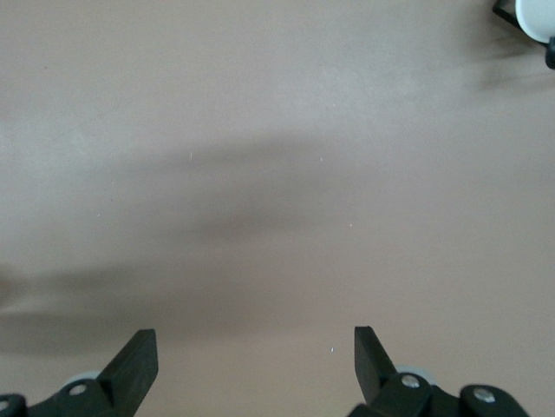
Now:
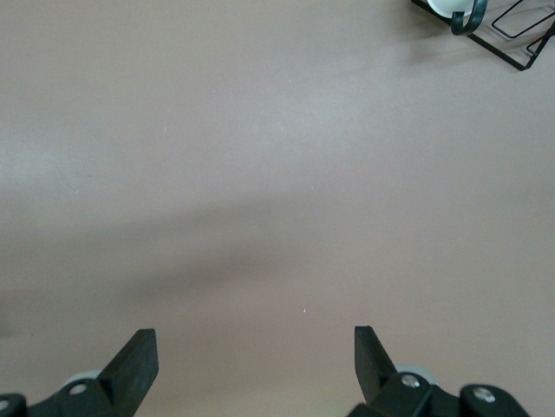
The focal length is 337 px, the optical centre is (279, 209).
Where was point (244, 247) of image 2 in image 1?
[272, 280]
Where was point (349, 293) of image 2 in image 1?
[381, 334]
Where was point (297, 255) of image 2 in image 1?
[328, 292]
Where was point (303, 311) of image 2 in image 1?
[331, 347]
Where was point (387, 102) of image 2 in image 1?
[447, 132]
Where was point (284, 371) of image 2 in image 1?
[306, 402]
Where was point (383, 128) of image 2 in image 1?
[440, 162]
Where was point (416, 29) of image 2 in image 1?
[495, 46]
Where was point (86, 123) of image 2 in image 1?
[109, 142]
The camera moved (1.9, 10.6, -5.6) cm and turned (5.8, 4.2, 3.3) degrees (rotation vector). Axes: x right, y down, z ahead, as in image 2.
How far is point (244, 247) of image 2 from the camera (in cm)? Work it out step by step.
Same point in image 1: (272, 280)
Lens distortion: small
With the camera's turn undone = (272, 280) rotated by (-5.8, -4.2, -3.3) degrees = (252, 318)
Disparity in y = 318 - 247 = 71 px
Pixels from centre = 318 - 209 = 109 px
Depth = (focal length * move down - pixels from centre * move ahead) / disparity = (337 * 10.6 - 109 * (-5.6)) / 71 = (3572.2 - (-610.4)) / 71 = 4182.6 / 71 = 58.9 cm
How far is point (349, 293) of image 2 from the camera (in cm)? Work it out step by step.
Same point in image 1: (381, 334)
Lens distortion: small
With the camera's turn undone = (381, 334) rotated by (-5.8, -4.2, -3.3) degrees = (366, 366)
Disparity in y = 366 - 293 = 73 px
Pixels from centre = 366 - 209 = 157 px
Depth = (focal length * move down - pixels from centre * move ahead) / disparity = (337 * 10.6 - 157 * (-5.6)) / 73 = (3572.2 - (-879.2)) / 73 = 4451.4 / 73 = 61.0 cm
